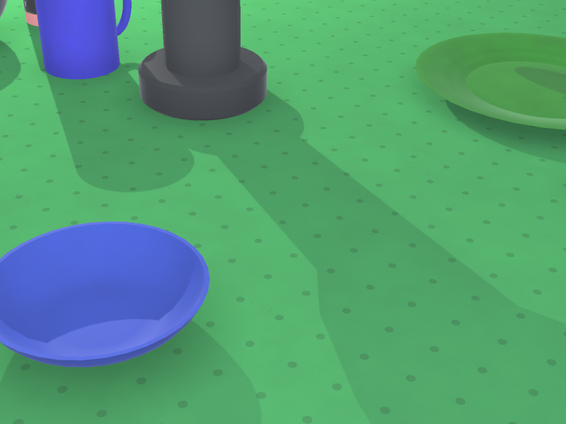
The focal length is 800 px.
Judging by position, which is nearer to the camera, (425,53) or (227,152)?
(227,152)

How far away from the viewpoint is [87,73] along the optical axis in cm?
86.6

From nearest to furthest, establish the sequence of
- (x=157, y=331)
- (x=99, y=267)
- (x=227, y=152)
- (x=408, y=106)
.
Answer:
(x=157, y=331), (x=99, y=267), (x=227, y=152), (x=408, y=106)

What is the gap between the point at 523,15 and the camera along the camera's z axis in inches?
42.81

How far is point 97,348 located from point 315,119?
14.72 inches

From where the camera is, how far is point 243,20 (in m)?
1.042

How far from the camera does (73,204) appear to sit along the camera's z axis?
2.131 feet

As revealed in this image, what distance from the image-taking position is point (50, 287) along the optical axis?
544 millimetres

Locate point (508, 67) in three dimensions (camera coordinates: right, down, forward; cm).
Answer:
(25.6, -16.4, 91.3)

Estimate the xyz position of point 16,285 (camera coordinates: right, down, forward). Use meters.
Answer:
(-0.176, 0.049, 0.530)

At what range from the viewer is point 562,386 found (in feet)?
1.591

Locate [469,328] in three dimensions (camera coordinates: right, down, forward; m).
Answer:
(0.123, 0.077, 0.529)

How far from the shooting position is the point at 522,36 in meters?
0.964

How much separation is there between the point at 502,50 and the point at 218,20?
0.365 meters

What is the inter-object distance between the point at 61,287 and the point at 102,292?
28 mm

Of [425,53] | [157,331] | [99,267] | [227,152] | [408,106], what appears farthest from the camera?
[425,53]

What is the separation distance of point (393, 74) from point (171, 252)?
43.6 cm

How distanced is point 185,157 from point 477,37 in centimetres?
42.6

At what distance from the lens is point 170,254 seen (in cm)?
55.6

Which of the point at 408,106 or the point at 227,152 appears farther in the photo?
the point at 408,106

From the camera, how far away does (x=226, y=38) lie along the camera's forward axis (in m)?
0.777

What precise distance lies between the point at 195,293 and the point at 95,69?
0.431 meters

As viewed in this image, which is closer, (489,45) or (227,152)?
(227,152)
